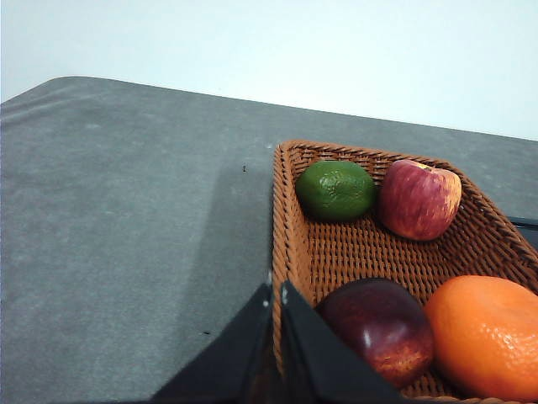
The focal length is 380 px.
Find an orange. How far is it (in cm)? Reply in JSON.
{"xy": [482, 317], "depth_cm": 21.1}
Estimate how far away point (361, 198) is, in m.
0.36
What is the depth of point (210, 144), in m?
0.52
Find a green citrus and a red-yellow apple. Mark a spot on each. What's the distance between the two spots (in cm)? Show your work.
Green citrus: at (334, 191), depth ~ 34.9 cm
Red-yellow apple: at (421, 194), depth ~ 33.1 cm
Difference in the image plane ~ 7.2 cm
Depth difference = 34.9 - 33.1 = 1.8 cm
Distance = sqrt(difference in the image plane**2 + depth difference**2) = sqrt(7.2**2 + 1.8**2) = 7.4 cm
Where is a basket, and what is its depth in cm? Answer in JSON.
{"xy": [320, 256], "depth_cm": 32.6}
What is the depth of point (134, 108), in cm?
60.2
